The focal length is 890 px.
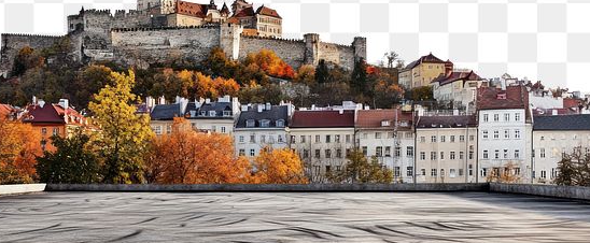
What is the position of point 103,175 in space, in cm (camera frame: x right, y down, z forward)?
(-1335, 380, 6146)

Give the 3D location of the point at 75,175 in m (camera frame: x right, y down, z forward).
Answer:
(-14.77, 3.67, 59.19)

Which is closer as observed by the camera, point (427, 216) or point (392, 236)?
point (392, 236)

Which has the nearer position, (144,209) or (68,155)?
(144,209)

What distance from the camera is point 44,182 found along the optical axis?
197 feet

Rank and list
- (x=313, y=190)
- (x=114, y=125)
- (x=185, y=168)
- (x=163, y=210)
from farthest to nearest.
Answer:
(x=185, y=168) > (x=114, y=125) > (x=313, y=190) > (x=163, y=210)

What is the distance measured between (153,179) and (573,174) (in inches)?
1383

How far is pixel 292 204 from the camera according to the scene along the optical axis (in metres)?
33.1

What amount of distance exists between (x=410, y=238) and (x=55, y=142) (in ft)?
154

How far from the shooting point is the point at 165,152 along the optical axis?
77.9m

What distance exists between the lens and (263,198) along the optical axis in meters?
39.8

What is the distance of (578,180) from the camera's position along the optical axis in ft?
177

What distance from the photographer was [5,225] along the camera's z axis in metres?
21.3

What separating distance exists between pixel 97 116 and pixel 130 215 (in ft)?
127

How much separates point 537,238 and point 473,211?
1067 cm

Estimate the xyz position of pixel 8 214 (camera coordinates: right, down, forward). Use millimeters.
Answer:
(-8606, 2798, 26258)

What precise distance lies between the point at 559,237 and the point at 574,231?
5.40ft

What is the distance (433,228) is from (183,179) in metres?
57.5

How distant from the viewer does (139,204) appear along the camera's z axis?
33.4m

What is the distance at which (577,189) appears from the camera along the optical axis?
3727cm

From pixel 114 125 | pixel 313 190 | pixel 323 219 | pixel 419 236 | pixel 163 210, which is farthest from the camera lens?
pixel 114 125

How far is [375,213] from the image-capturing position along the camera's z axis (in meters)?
26.9

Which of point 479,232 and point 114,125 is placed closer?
point 479,232
